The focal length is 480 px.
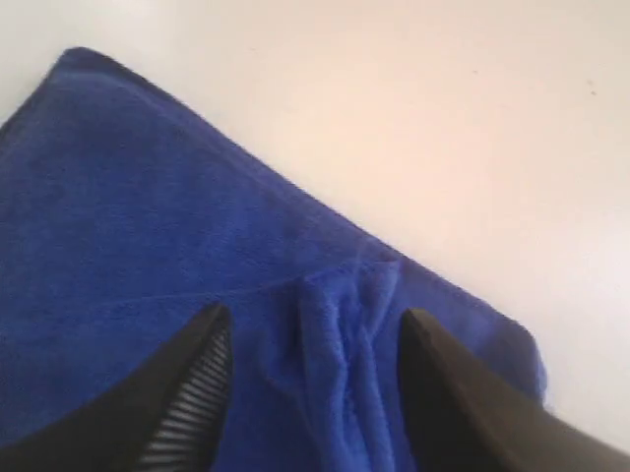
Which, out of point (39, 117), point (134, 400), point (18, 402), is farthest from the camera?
point (39, 117)

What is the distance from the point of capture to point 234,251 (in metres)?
0.217

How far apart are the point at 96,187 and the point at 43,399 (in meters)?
0.091

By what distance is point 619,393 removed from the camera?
0.206 metres

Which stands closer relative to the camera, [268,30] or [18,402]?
[18,402]

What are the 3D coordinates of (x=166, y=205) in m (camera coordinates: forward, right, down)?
(0.220, -0.066, -0.005)

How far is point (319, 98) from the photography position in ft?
0.794

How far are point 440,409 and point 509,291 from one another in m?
0.145

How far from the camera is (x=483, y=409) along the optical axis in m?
0.075

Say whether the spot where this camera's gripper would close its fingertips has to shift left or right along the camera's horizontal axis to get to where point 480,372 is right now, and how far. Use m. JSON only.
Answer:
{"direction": "right", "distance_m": 0.030}

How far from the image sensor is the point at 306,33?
0.252 m

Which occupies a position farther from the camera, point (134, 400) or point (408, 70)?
point (408, 70)

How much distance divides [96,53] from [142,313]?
0.133 metres

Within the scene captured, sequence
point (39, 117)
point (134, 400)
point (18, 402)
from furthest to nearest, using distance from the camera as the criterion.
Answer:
point (39, 117) > point (18, 402) > point (134, 400)

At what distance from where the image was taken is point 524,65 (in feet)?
0.825

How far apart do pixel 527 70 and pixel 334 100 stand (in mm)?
101

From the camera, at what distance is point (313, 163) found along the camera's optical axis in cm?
23.2

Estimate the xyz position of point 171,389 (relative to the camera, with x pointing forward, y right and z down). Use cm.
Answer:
(7.9, -2.3, 2.8)

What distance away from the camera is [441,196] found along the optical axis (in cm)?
22.9

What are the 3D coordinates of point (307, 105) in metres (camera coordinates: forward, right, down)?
(0.241, -0.003, -0.055)

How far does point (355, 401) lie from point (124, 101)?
0.174m

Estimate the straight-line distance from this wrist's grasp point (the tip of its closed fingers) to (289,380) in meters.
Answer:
0.088

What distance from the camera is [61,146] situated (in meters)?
0.227

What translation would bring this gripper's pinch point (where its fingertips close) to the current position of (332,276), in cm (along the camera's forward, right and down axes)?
(9.3, 0.9, -0.5)

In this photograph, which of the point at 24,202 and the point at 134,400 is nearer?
the point at 134,400

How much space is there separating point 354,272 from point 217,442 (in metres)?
0.115

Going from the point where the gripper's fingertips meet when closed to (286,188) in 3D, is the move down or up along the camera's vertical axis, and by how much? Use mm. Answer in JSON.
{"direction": "up", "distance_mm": 45}
